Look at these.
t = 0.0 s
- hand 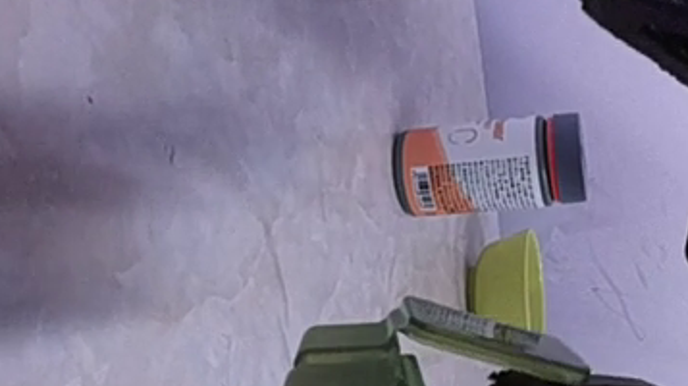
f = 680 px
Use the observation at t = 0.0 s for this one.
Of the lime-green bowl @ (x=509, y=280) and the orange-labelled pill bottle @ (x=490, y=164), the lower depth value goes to the orange-labelled pill bottle.
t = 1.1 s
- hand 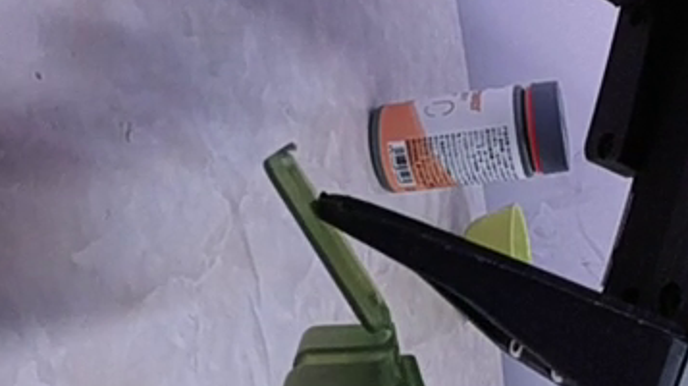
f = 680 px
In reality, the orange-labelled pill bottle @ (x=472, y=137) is 0.049m wide.
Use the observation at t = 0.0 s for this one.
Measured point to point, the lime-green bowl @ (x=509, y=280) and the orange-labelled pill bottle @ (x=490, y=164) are 0.172m apart.
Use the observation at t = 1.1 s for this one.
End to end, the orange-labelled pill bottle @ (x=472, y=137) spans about 0.109m.
